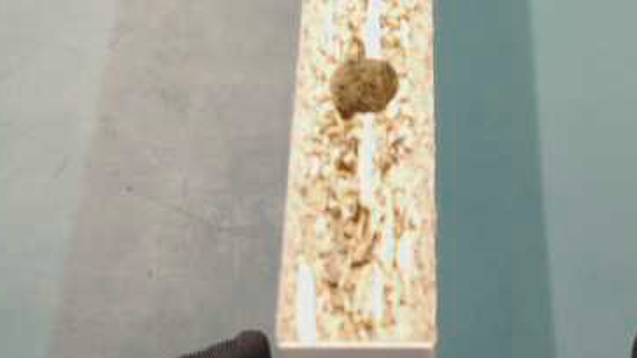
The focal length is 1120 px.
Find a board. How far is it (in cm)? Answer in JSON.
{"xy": [367, 267], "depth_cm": 11.7}
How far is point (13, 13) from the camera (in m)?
0.213
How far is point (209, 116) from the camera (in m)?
0.201
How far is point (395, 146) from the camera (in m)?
0.125
